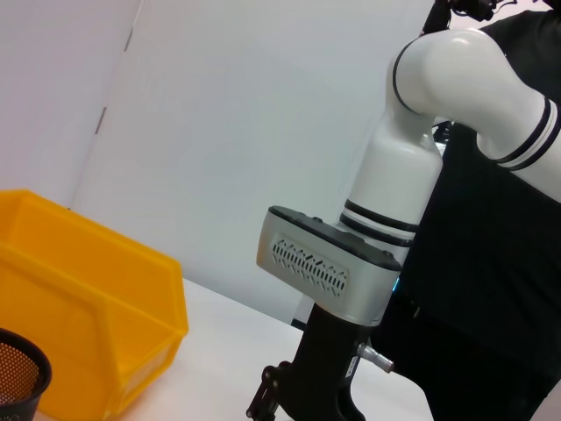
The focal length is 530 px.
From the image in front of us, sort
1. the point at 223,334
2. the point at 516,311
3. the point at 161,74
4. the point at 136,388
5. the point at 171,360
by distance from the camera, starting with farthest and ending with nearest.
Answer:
the point at 516,311
the point at 161,74
the point at 223,334
the point at 171,360
the point at 136,388

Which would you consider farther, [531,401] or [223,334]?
[531,401]

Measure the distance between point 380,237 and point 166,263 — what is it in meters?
0.221

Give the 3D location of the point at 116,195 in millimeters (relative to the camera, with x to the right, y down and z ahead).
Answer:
(-252, -28, 855)

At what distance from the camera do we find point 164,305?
0.524 metres

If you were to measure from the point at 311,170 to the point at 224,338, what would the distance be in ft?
0.980

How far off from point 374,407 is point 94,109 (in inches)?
22.70

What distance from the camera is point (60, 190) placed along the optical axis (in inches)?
31.83

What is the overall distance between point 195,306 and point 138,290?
0.777 feet

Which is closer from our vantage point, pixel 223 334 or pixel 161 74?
pixel 223 334

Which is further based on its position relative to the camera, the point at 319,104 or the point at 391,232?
the point at 319,104

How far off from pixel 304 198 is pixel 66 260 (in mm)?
409

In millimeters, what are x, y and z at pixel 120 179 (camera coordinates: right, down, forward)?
(-244, -53, 851)

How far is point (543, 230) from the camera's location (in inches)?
38.06

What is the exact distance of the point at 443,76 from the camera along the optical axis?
368mm

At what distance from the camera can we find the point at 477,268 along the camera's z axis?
3.339 feet

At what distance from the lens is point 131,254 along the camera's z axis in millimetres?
525

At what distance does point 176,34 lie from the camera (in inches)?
31.84

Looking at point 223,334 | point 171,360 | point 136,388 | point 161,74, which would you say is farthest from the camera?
point 161,74

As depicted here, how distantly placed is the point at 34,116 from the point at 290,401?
1.506 feet

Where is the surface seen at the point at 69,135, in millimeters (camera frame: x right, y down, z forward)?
(-290, -109, 762)

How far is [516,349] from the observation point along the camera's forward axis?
1.056m

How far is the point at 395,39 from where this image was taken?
80.3 cm
